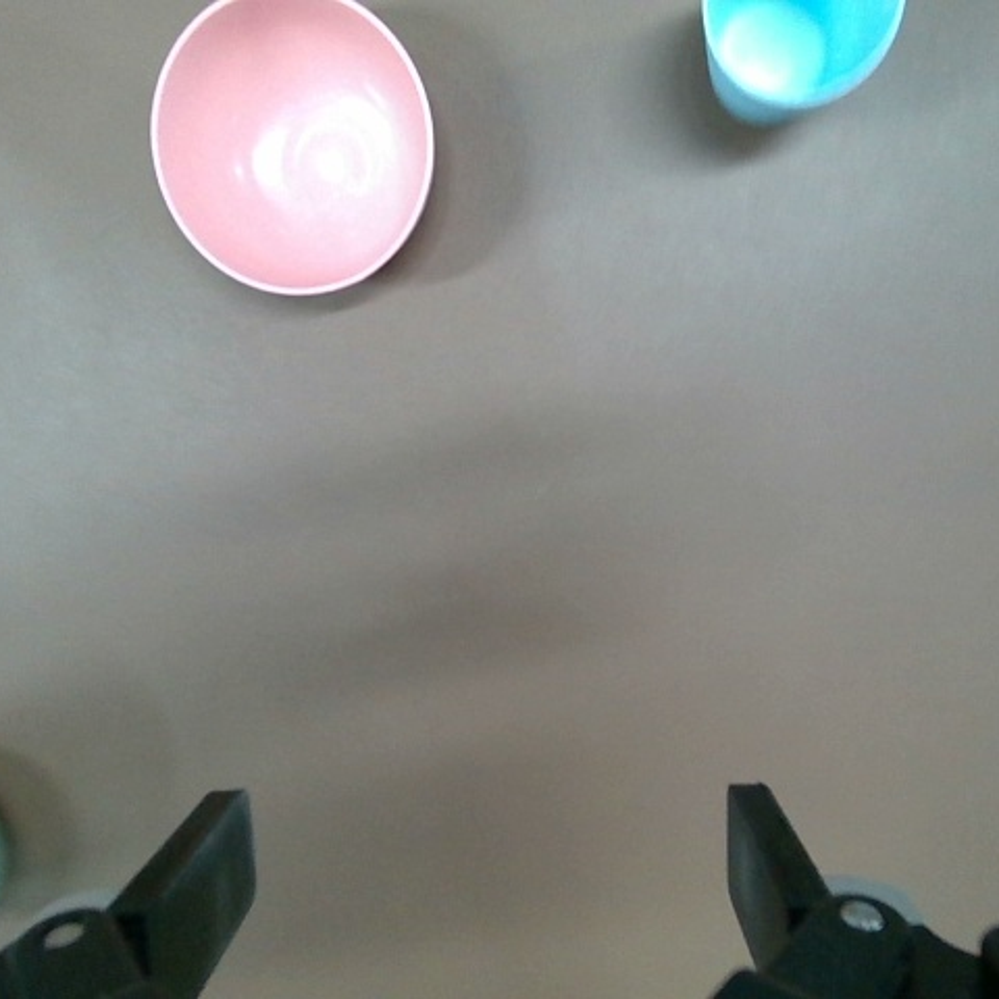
Gripper frame: the bowl @ (294, 130)'s up/down offset from the tool axis?
1) up by 21.8 cm
2) down by 21.8 cm
Answer: 1)
Does the bowl @ (294, 130) sit on the left-hand side of the gripper in this picture?
1) Yes
2) No
Answer: 1)
Would moving the gripper 40 cm in its pointing direction leave it still before the bowl @ (294, 130)?
1) Yes
2) No
Answer: 2)
